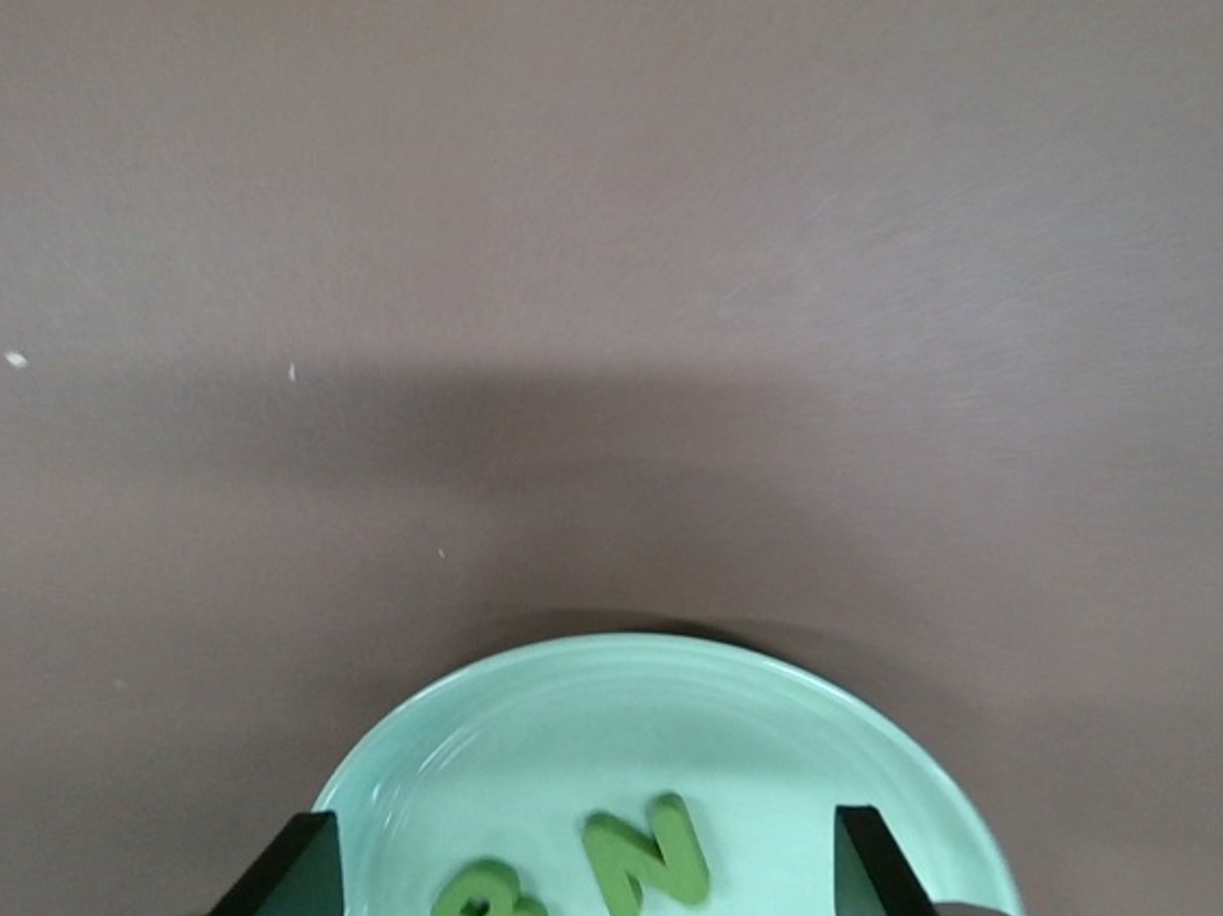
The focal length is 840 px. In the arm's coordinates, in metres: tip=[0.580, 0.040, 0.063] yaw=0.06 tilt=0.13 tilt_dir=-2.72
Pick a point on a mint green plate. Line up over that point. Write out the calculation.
Mint green plate: at (543, 735)
Where the gripper would land: (628, 701)
Error right in the image ≈ -0.024 m
Error up in the image ≈ -0.011 m
Image right, in the arm's axes = (cos(yaw), sin(yaw)) = (cos(0.06), sin(0.06)) = (0.998, 0.060)
Image up, in the arm's axes = (-sin(yaw), cos(yaw)) = (-0.060, 0.998)
Move = error right × image right + error up × image up = -0.024 × (0.998, 0.060) + (-0.011) × (-0.060, 0.998) = (-0.023, -0.012) m
Goal = tip + move = (0.580, 0.040) + (-0.023, -0.012) = (0.557, 0.028) m
Distance to move = √((-0.023)² + (-0.012)²) = 0.026 m
Already lined up (within 0.02 m)? 0.026 ≥ 0.02, so no
